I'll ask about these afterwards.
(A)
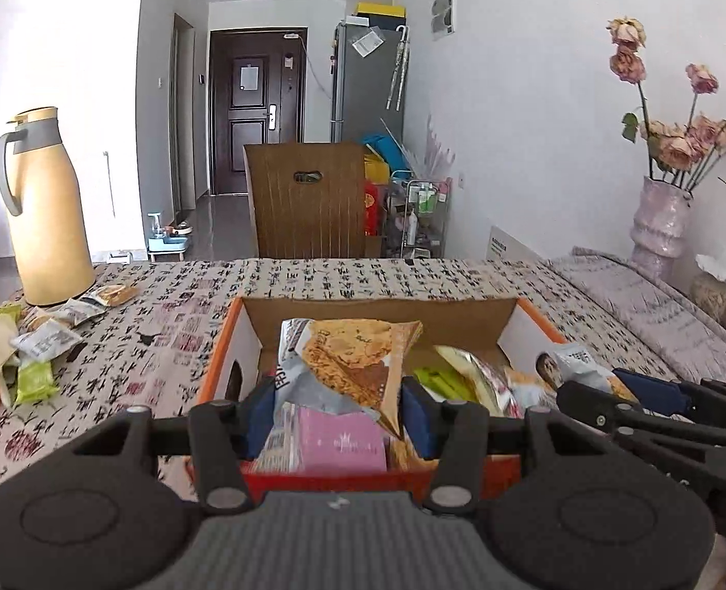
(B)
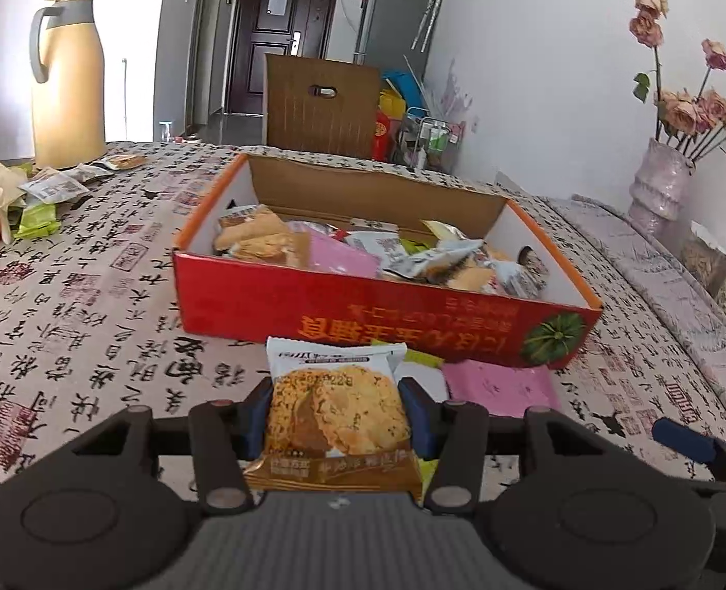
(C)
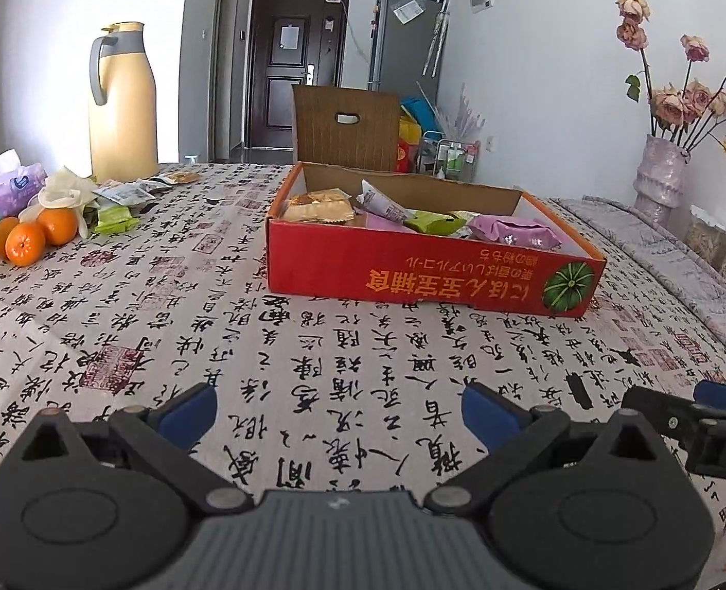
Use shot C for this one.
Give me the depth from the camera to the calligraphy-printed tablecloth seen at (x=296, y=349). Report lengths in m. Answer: around 0.27 m
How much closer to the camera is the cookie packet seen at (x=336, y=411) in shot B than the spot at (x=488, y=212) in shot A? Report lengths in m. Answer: 1.53 m
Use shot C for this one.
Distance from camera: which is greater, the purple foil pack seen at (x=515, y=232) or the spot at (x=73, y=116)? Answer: the spot at (x=73, y=116)
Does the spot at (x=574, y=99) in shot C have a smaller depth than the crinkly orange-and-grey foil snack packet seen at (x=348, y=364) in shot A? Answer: no
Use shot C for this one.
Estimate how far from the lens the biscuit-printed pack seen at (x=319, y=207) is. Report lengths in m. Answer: around 0.32 m
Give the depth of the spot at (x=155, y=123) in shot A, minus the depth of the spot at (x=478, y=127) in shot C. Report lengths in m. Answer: 0.43 m
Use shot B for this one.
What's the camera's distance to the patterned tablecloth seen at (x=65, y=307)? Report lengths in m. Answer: around 0.24 m
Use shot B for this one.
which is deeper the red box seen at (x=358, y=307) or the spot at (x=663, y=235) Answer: the spot at (x=663, y=235)
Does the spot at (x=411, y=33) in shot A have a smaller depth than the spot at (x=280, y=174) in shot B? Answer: no
